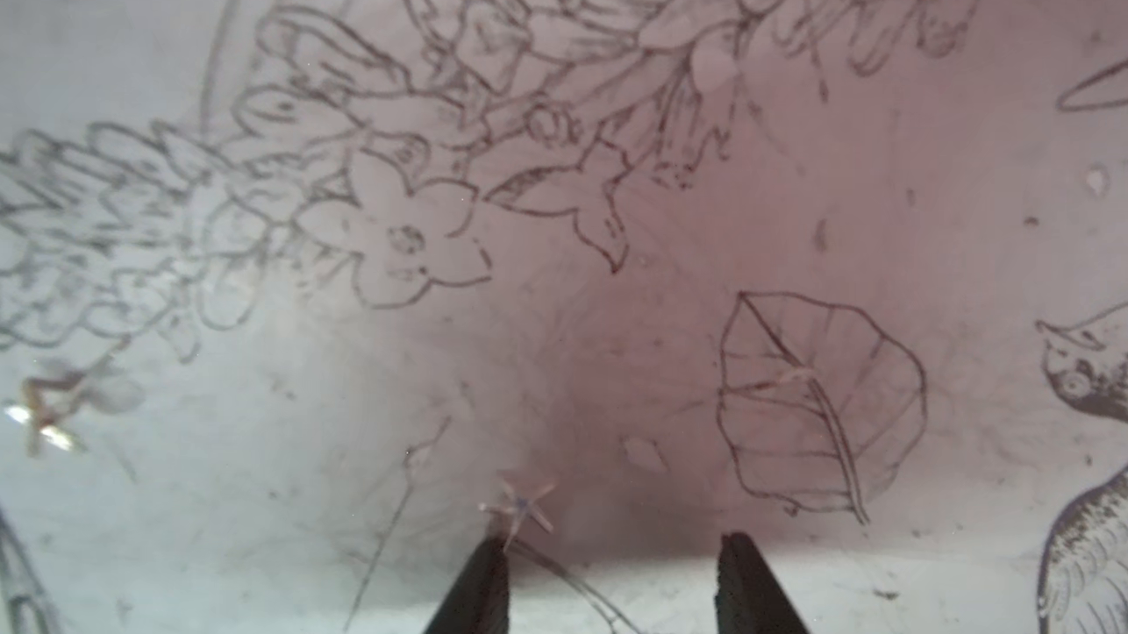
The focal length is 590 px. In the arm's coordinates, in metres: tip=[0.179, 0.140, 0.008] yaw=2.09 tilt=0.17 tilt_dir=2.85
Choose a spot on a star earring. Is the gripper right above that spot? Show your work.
Star earring: at (523, 506)
Spot straight below the gripper: (615, 549)
Offset right in the picture ≈ -0.016 m
Offset up in the picture ≈ 0.011 m
Picture right, in the arm's axes = (cos(yaw), sin(yaw)) = (cos(2.09), sin(2.09)) = (-0.496, 0.868)
Picture up, in the arm's axes = (-sin(yaw), cos(yaw)) = (-0.868, -0.496)
Move = offset right × picture right + offset up × picture up = -0.016 × (-0.496, 0.868) + 0.011 × (-0.868, -0.496) = (-0.002, -0.019) m
New position = tip + move = (0.179, 0.140) + (-0.002, -0.019) = (0.177, 0.121) m
Distance to move = √((-0.002)² + (-0.019)²) = 0.019 m
Lined up (within 0.02 m)? 0.019 < 0.02, so yes
